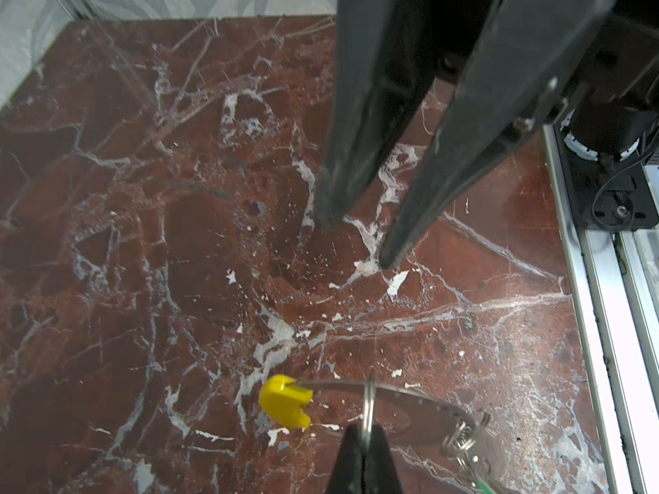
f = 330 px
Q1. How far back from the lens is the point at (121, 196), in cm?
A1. 40.0 cm

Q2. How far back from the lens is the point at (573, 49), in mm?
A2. 70 mm

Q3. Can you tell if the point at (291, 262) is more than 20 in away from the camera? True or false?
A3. false

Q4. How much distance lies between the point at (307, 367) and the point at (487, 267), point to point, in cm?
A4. 18.0 cm

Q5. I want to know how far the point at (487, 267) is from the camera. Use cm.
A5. 28.4 cm

